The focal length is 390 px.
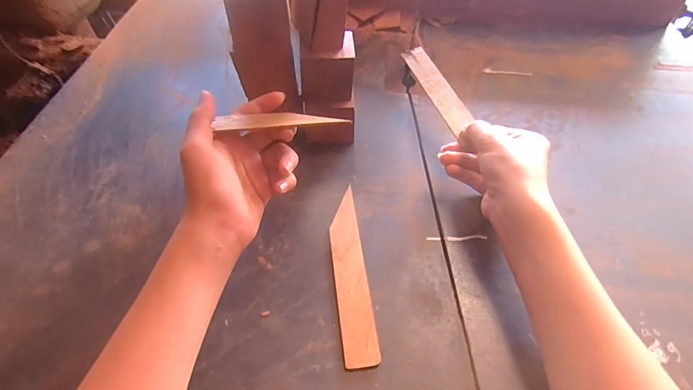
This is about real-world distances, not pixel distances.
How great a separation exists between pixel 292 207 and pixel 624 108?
436 mm

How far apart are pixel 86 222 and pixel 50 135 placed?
0.153 metres

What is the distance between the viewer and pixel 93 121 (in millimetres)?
470

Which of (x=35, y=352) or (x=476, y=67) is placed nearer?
(x=35, y=352)

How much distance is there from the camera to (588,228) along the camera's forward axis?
383 mm

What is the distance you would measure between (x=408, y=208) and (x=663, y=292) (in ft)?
0.753

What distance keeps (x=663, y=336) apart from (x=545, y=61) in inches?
15.26

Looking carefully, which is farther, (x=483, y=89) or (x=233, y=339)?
(x=483, y=89)

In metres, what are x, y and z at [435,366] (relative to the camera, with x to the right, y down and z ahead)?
(0.069, 0.133, 0.304)

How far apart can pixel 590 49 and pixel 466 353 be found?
0.509m

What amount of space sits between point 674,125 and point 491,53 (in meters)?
0.241

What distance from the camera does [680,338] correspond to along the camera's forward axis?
314 millimetres

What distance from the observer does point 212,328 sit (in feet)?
1.051

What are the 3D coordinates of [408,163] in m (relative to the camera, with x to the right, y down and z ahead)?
(0.068, -0.035, 0.437)

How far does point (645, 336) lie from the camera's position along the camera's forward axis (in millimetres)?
318

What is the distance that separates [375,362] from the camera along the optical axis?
0.303m

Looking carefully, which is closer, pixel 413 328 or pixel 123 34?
pixel 413 328

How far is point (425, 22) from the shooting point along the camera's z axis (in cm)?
61.1

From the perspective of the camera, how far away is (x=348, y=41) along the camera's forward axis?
0.398 m

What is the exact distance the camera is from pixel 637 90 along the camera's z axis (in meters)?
0.521

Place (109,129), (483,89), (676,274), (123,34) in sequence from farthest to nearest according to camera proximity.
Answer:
(123,34) → (483,89) → (109,129) → (676,274)

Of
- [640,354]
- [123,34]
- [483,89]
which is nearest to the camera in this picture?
[640,354]

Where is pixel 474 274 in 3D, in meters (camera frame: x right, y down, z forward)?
(0.115, 0.071, 0.352)
